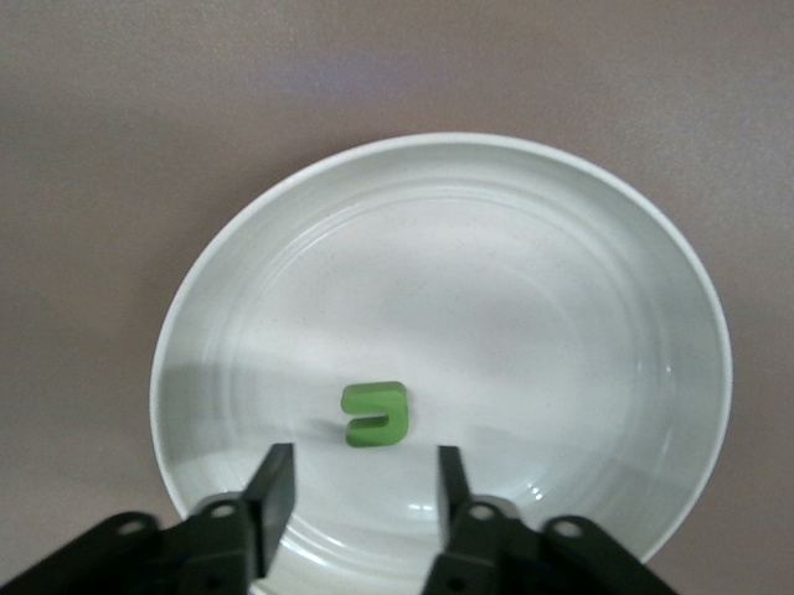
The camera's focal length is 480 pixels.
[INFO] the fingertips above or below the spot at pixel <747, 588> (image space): above
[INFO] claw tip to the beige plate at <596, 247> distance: 11 cm
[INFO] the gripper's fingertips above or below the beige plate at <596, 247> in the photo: below
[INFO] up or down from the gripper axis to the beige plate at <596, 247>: up
